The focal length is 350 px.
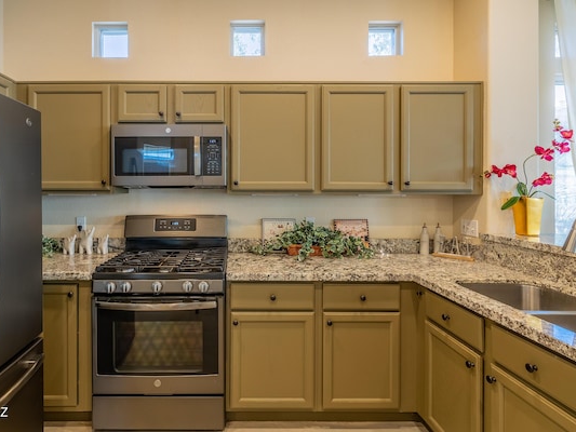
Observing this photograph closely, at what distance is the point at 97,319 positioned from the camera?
6.40 ft

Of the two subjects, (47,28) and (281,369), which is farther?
(47,28)

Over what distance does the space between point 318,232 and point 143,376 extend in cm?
145

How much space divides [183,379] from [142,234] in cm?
111

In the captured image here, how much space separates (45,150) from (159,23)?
4.23 feet

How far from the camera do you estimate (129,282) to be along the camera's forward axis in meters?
1.95

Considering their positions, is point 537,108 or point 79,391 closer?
point 79,391

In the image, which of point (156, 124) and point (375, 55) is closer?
point (156, 124)

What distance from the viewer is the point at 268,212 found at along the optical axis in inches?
109

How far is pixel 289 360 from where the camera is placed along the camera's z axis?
6.88 feet

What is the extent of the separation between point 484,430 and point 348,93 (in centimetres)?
201

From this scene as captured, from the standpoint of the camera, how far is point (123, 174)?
2298 millimetres

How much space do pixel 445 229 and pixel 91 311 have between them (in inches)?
101

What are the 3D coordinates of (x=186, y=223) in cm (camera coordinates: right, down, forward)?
(-77, 5, 263)

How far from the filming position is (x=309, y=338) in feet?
6.89

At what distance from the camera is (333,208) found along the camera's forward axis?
9.24ft

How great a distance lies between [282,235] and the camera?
2.64 meters

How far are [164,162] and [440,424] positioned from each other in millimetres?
2212

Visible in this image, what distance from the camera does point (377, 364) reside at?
2134 millimetres

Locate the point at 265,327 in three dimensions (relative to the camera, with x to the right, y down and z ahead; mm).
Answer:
(-139, 659, 2081)

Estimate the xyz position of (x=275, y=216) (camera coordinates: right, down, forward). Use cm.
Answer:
(-11, 0, 278)
